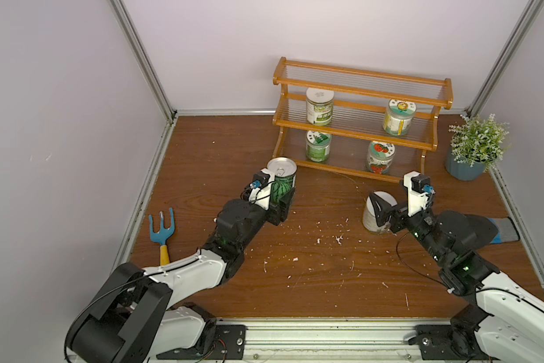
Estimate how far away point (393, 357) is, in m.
0.735
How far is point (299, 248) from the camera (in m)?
0.897
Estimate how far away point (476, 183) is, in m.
1.037
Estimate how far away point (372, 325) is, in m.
0.777
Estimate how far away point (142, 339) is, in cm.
43.1
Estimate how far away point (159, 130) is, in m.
1.240
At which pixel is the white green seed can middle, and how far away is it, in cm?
(319, 101), 92.0 cm
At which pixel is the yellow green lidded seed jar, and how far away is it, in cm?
(398, 120), 90.7 cm
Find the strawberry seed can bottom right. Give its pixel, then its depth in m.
(380, 153), 0.979 m
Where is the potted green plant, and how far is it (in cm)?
(477, 144), 90.6 cm
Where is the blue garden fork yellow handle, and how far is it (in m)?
(163, 235), 0.929 m
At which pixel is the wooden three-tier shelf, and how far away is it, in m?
(362, 124), 0.990 m
